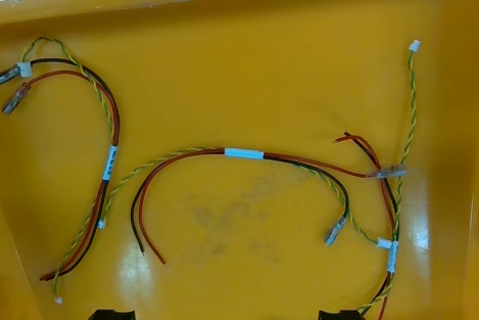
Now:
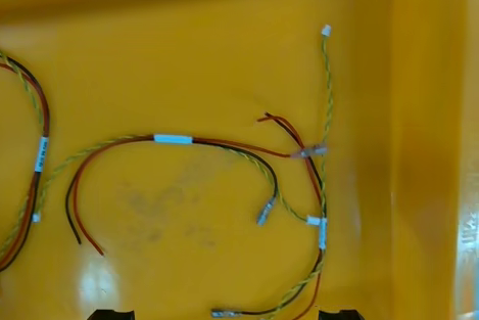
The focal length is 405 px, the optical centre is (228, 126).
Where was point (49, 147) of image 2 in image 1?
[118, 156]
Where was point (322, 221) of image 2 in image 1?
[393, 244]
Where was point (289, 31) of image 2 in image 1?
[374, 46]
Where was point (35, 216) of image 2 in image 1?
[100, 222]
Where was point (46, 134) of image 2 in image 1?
[115, 143]
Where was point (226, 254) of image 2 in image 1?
[289, 271]
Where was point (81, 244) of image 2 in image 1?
[143, 252]
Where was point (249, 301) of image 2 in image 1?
[309, 319]
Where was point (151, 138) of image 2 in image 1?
[221, 152]
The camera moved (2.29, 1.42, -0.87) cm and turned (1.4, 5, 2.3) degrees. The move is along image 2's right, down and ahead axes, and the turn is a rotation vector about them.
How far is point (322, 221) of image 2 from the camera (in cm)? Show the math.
In image 1: (393, 244)
Lens distortion: small
With the camera's turn undone = (393, 244) rotated by (-1.4, -5, -2.3) degrees = (359, 245)
Parallax in x = 359 - 322 = 37 px
Pixels from centre = 359 - 228 = 131 px
Depth = (focal length * move right - pixels from centre * move ahead) / parallax = (405 * 2.29 - 131 * (-0.87)) / 37 = (927.45 - (-113.97)) / 37 = 1041.42 / 37 = 28.1 cm
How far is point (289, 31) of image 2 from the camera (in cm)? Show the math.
In image 1: (374, 46)
Lens distortion: small
With the camera's turn undone = (374, 46) rotated by (-1.4, -5, -2.3) degrees = (332, 53)
Parallax in x = 332 - 289 = 43 px
Pixels from centre = 332 - 228 = 104 px
Depth = (focal length * move right - pixels from centre * move ahead) / parallax = (405 * 2.29 - 104 * (-0.87)) / 43 = (927.45 - (-90.48)) / 43 = 1017.93 / 43 = 23.7 cm
